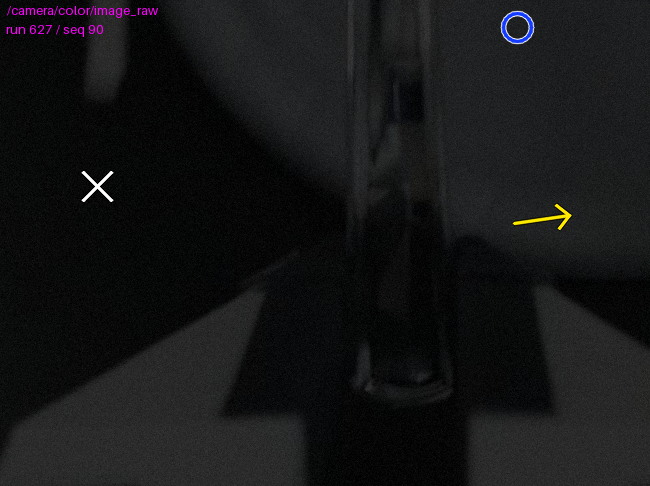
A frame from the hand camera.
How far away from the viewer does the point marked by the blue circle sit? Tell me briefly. 32 cm, roughly.
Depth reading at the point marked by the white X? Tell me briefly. Close to 30 cm.
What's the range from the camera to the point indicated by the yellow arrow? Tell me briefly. Looks like 29 cm.
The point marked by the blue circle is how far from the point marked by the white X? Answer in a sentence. They're about 13 cm apart.
